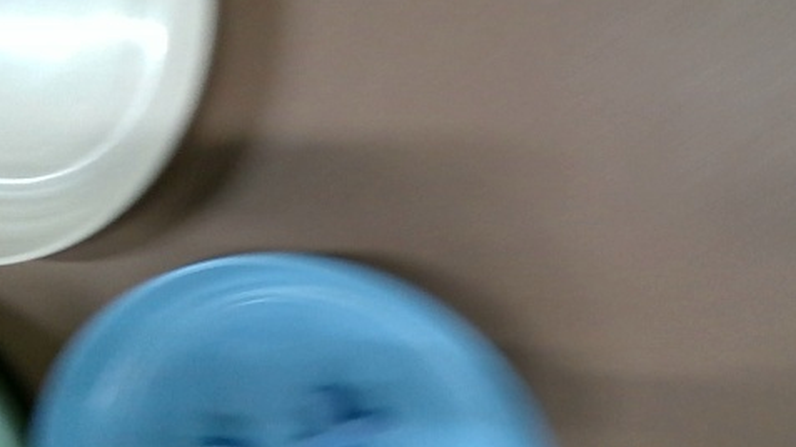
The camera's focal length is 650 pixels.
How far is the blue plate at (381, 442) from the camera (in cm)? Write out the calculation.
Actual size ≈ 20.1 cm
Opposite edges: (34, 439), (549, 439)
Size in pixels = 549 − 34 = 515 px
Depth = focal length × actual size / size in pixels = 650 × 20.1 / 515 = 25.4 cm
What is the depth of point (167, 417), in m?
0.248
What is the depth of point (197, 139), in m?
0.245
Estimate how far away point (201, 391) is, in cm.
24.7
